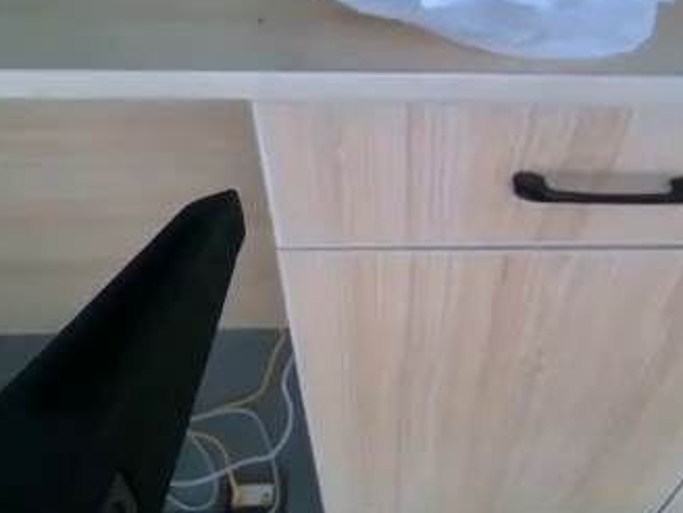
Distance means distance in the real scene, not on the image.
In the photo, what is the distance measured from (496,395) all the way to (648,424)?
188mm

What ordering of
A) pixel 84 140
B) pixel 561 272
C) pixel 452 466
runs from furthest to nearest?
pixel 84 140 > pixel 452 466 > pixel 561 272

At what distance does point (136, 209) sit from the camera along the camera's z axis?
1138 mm

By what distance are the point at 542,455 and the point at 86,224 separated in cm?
79.9

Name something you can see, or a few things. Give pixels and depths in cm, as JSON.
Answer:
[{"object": "drawer handle", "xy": [611, 199], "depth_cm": 42.8}]

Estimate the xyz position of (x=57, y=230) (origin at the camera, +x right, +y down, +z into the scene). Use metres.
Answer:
(-0.442, -0.042, 1.186)

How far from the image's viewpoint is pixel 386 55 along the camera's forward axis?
39.7cm

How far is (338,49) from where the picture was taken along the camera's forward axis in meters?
0.40

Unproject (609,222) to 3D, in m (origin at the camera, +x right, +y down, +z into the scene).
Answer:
(0.194, -0.024, 0.468)

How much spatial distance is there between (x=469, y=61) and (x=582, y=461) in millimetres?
554

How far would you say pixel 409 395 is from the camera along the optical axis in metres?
0.66

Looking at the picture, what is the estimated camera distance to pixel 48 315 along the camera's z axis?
1364mm

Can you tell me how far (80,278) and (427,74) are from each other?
102.9 centimetres

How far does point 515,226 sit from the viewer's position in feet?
1.56

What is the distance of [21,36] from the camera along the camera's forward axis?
424 mm

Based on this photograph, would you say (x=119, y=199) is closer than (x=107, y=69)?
No

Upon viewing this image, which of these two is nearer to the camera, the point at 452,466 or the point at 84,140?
the point at 452,466

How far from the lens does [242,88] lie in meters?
0.40
